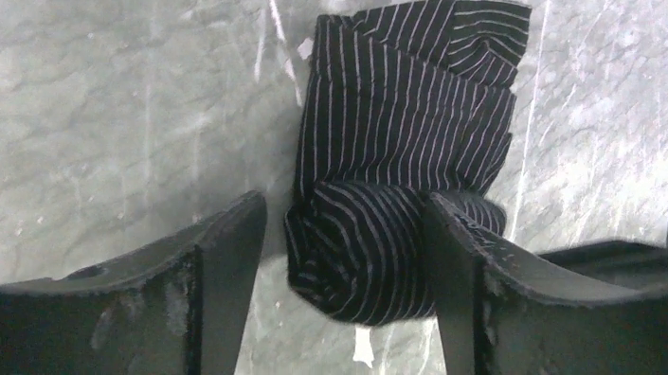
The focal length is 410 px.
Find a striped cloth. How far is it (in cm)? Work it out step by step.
Pixel: (408, 105)
Endpoints: (374, 324), (426, 1)
Apparent size = √((426 − 374)² + (324 − 1)²) = 327 px
Real size ≈ 11.9 cm
Depth = focal length × real size / apparent size = 410 × 11.9 / 327 = 14.9 cm
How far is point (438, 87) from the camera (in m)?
0.162
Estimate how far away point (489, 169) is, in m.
0.199
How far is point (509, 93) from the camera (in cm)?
18.3
